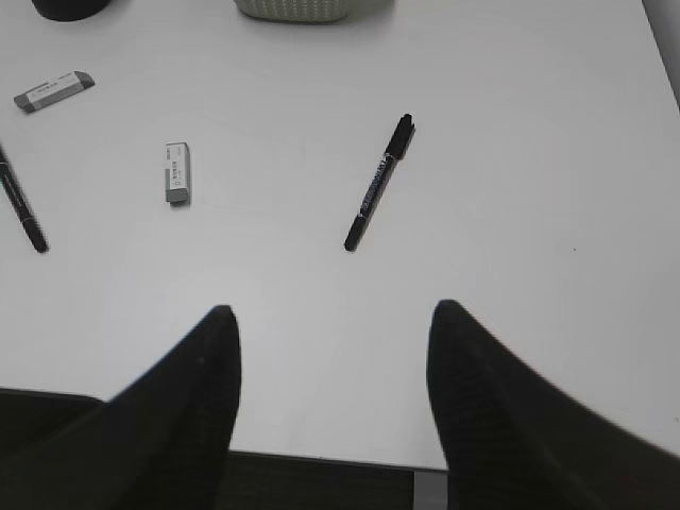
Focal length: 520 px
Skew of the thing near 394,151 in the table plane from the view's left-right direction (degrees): 66
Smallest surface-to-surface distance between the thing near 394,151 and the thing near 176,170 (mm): 123
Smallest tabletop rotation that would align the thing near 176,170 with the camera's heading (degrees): 9
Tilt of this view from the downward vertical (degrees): 29
